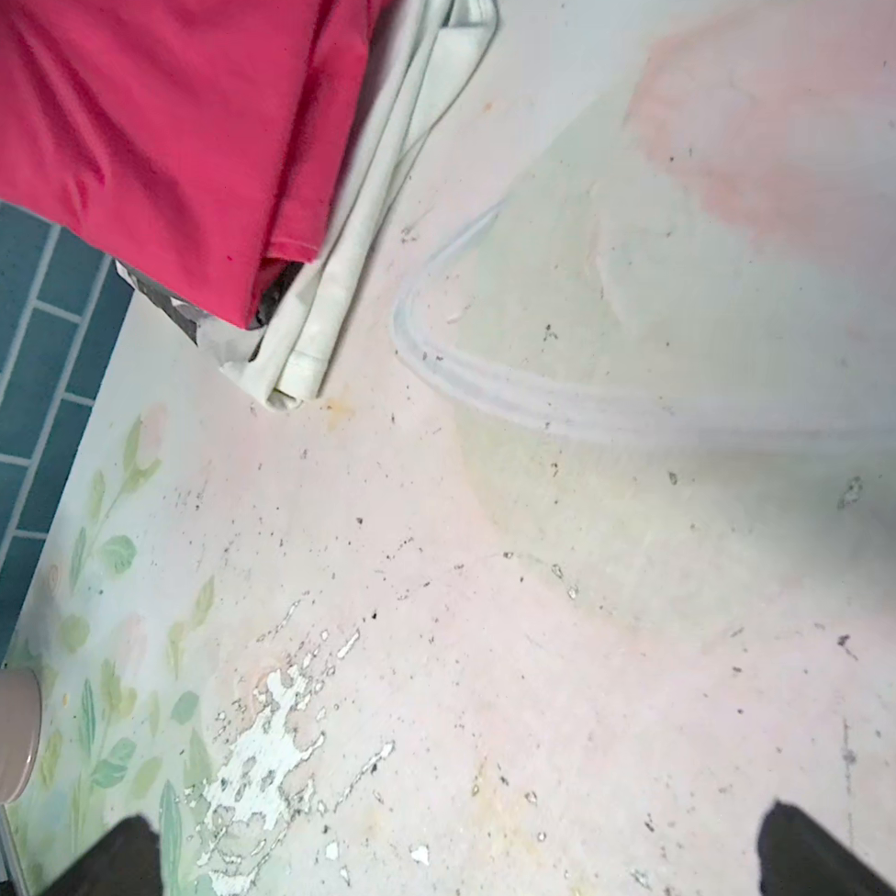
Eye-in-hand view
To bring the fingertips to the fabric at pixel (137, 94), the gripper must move 127 millimetres left, 108 millimetres up and 244 millimetres forward.
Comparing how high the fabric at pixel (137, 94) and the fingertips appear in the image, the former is higher.
